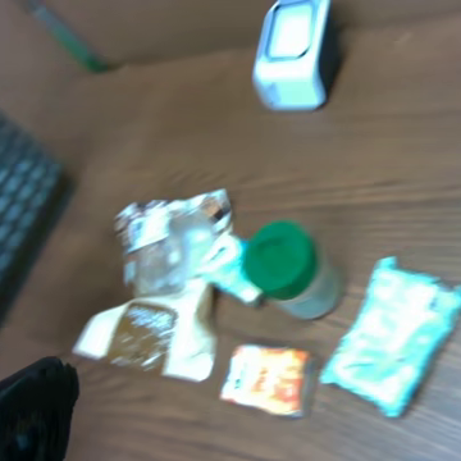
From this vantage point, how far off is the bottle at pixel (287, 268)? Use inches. 13.4 in.
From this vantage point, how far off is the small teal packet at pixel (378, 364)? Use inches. 13.0 in.
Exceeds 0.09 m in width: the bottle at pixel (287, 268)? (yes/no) No.
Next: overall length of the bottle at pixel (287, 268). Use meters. 0.099 m.
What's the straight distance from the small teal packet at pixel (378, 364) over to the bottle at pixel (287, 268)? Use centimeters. 10.5 cm.
